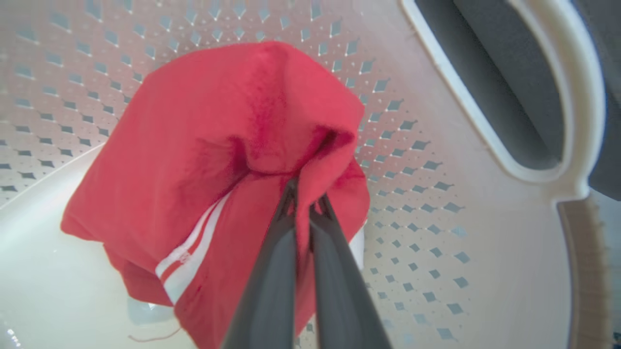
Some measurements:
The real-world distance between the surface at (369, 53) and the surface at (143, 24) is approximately 11 centimeters.
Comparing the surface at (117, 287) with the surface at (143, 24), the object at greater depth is the surface at (117, 287).
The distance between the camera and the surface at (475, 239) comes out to 11 centimeters.
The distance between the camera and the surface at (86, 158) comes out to 16 centimeters.
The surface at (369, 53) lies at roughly 11 centimeters from the camera.
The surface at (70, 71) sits 11 centimeters from the camera.
